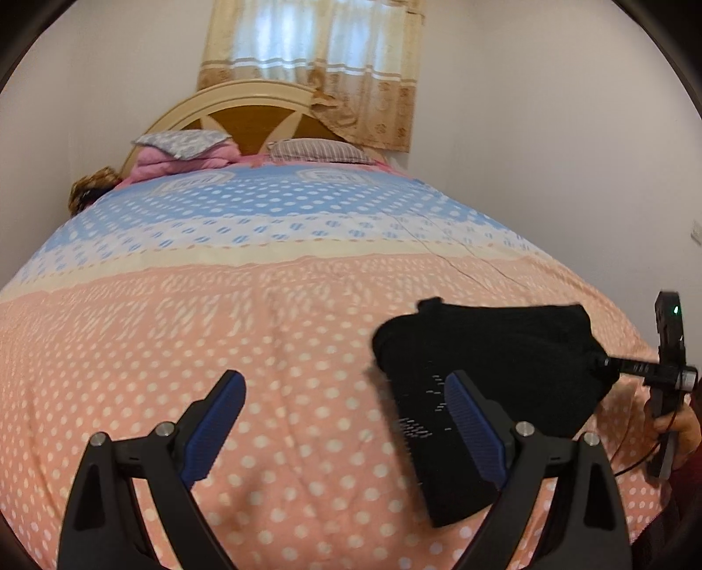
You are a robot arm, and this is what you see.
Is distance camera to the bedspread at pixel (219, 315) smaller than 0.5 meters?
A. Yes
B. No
A. Yes
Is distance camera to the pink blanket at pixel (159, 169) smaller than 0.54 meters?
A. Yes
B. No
B. No
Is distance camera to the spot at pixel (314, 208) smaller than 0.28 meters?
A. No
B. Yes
A. No
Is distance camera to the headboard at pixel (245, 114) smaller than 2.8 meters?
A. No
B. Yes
B. Yes
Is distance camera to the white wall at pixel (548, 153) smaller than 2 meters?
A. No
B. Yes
B. Yes
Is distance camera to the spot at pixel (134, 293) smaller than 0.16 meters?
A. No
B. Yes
A. No
